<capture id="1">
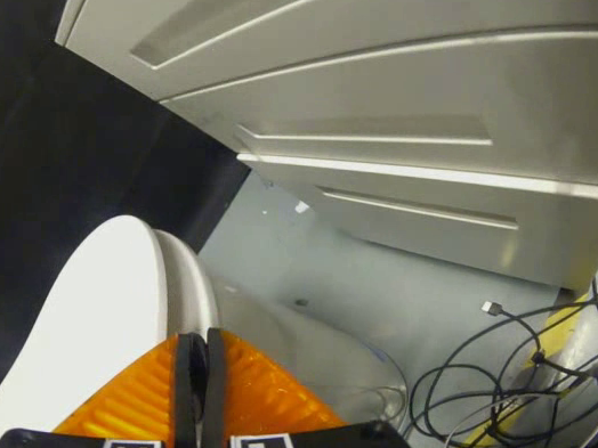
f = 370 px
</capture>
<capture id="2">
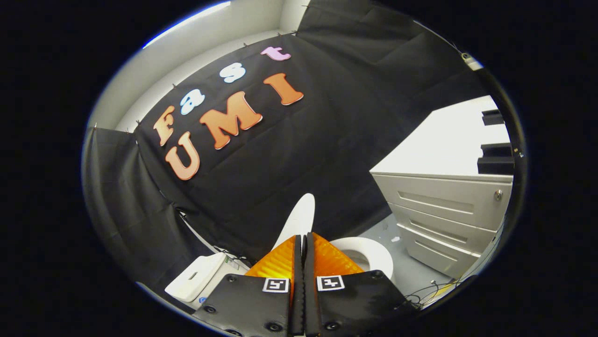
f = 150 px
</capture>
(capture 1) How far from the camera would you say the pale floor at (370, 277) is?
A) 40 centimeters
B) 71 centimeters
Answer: B) 71 centimeters
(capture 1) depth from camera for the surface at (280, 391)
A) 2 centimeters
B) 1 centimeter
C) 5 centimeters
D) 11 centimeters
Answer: D) 11 centimeters
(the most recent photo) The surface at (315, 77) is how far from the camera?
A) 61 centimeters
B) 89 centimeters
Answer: B) 89 centimeters
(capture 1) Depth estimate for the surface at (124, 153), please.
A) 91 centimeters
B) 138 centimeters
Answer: A) 91 centimeters
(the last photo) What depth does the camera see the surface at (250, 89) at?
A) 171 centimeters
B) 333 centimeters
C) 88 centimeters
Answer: C) 88 centimeters
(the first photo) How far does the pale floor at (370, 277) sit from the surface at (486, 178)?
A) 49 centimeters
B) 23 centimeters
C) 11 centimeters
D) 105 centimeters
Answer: A) 49 centimeters
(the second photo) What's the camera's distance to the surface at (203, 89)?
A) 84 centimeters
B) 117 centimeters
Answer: A) 84 centimeters
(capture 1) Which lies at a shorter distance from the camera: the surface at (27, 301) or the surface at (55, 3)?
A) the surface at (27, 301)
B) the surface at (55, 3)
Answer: B) the surface at (55, 3)
